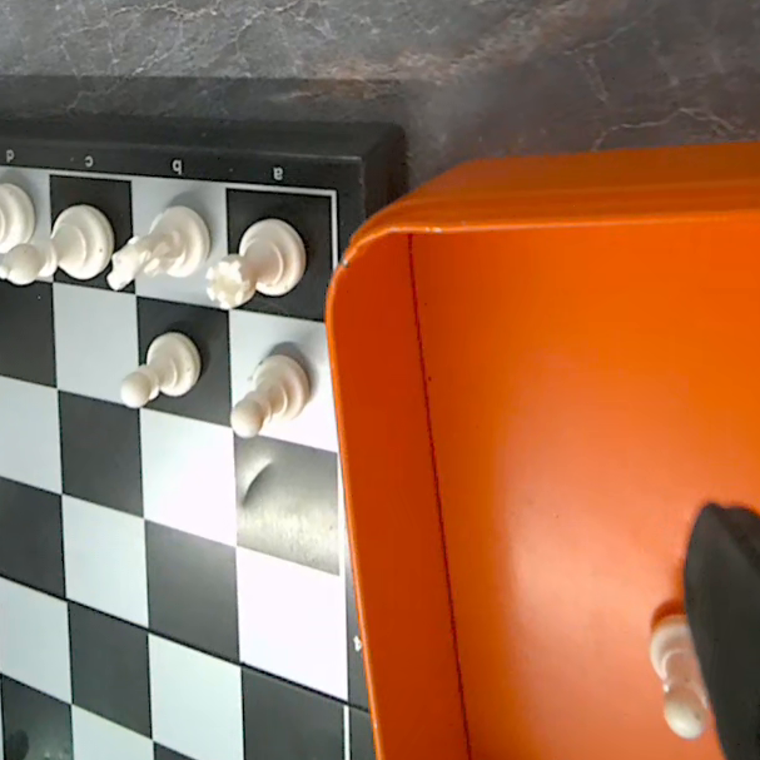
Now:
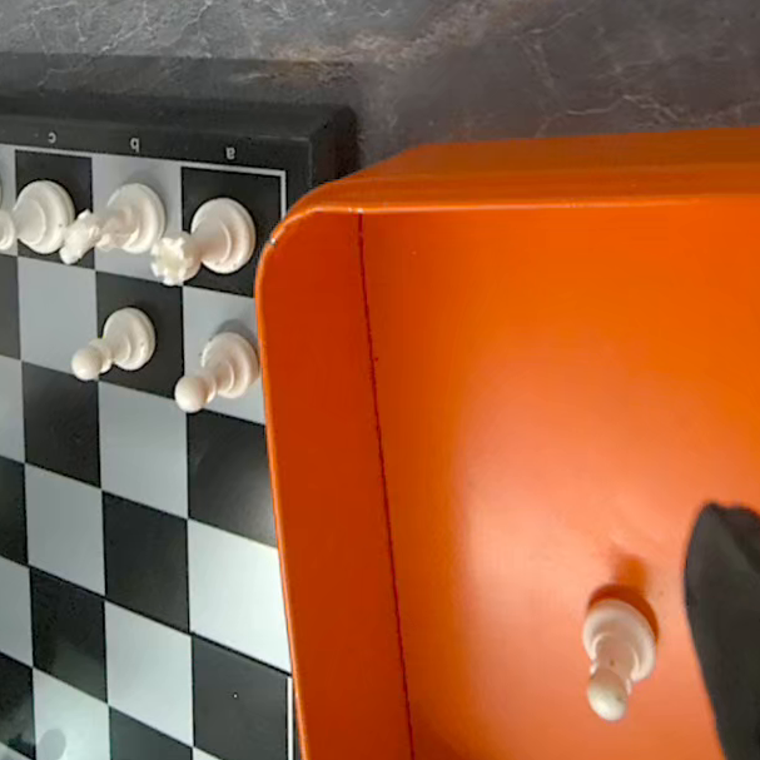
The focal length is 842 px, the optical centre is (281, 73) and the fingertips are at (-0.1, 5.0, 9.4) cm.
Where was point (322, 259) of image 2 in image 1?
[382, 279]
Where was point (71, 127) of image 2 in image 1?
[110, 150]
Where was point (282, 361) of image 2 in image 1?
[348, 382]
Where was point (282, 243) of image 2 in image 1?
[352, 264]
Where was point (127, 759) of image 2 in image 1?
out of view
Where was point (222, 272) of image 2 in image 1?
[273, 294]
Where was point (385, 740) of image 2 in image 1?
out of view
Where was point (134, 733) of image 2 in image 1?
out of view
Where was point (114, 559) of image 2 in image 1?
[158, 589]
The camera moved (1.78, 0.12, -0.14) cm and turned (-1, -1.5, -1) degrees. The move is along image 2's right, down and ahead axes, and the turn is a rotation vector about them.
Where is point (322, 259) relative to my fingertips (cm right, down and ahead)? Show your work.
Same point in image 1: (382, 279)
Lens distortion: small
Without the rotation = (382, 279) rotated by (1, 1.5, 1) degrees = (400, 266)
Shift in x = 400 - 322 = 78 px
Pixels from centre = 400 - 281 = 119 px
Depth = (focal length × move right - pixels from centre × move ahead) / shift = (842 × 1.78 - 119 × (-0.14)) / 78 = (1498.76 - (-16.66)) / 78 = 1515.42 / 78 = 19.4 cm
Right of the camera ≈ 0.9 cm
Down from the camera ≈ 4.0 cm
From the fingertips = (right, down, depth) - fingertips = (0.9, 4.0, 19.4) - (-0.1, 5.0, 9.4) = (1.0, -1.0, 10.0) cm
If I closed now, would that point be between the fingertips? no
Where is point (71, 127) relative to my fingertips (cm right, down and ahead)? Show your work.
Same point in image 1: (110, 150)
Lens distortion: small
Without the rotation = (110, 150) rotated by (1, 1.5, 1) degrees = (132, 132)
Shift in x = 132 - 71 = 61 px
Pixels from centre = 132 - 281 = -149 px
Depth = (focal length × move right - pixels from centre × move ahead) / shift = (842 × 1.78 - (-149) × (-0.14)) / 61 = (1498.76 - 20.86) / 61 = 1477.9 / 61 = 24.2 cm
Right of the camera ≈ -6.0 cm
Down from the camera ≈ 1.4 cm
From the fingertips = (right, down, depth) - fingertips = (-6.0, 1.4, 24.2) - (-0.1, 5.0, 9.4) = (-5.9, -3.6, 14.8) cm
If I closed now, would that point be between the fingertips? no
